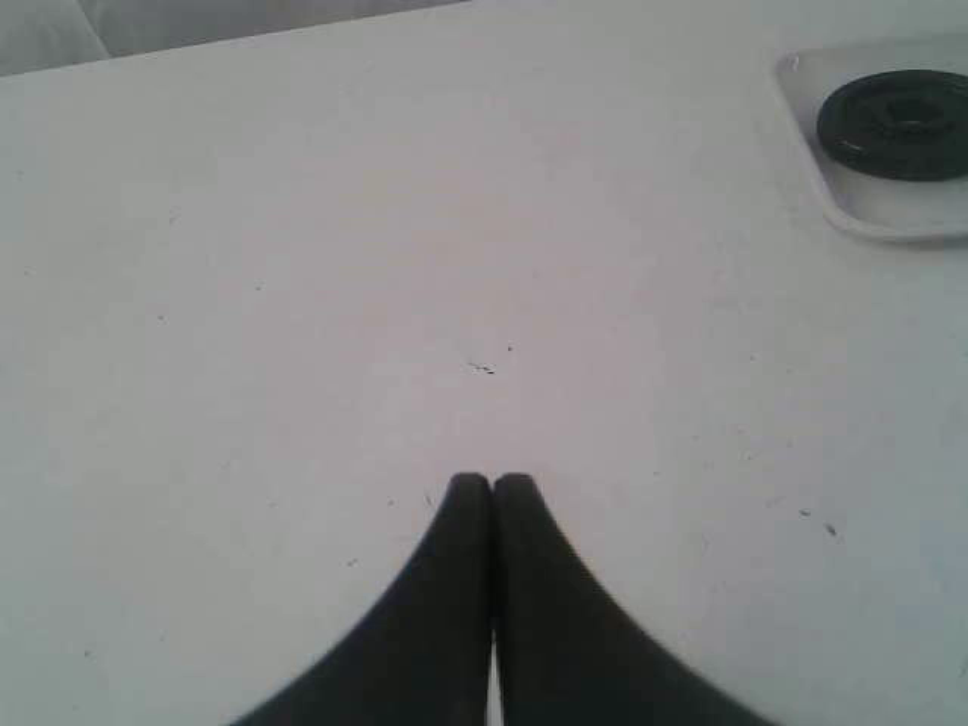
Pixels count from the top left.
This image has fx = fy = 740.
State the up/down offset of the inner black disc from the gripper's pointing line in the gripper's own frame. Up by 3.4 cm.
How much approach distance remains between the fingertips and the inner black disc? 30.6 cm.
Is the gripper more to the left than the inner black disc is? (Y/N) Y.
